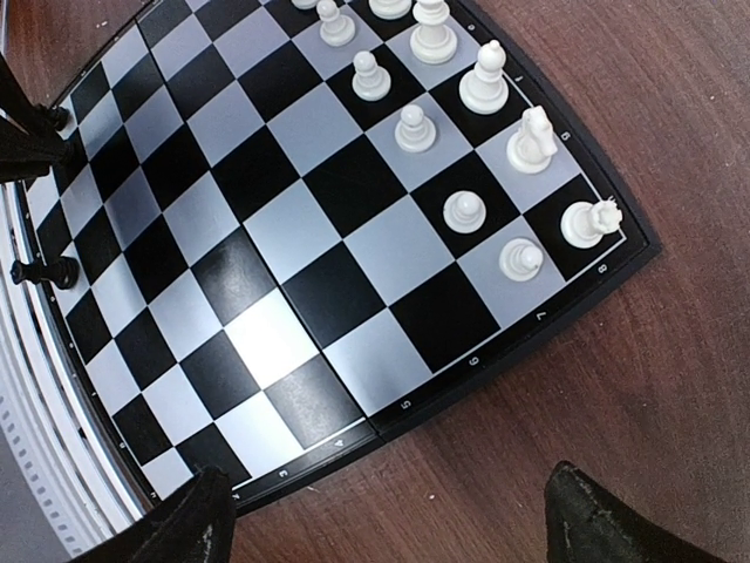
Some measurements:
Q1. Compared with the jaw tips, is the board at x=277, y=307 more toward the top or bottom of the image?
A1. Top.

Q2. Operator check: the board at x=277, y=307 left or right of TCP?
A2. Left.

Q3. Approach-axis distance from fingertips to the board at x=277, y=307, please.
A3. 78 mm.

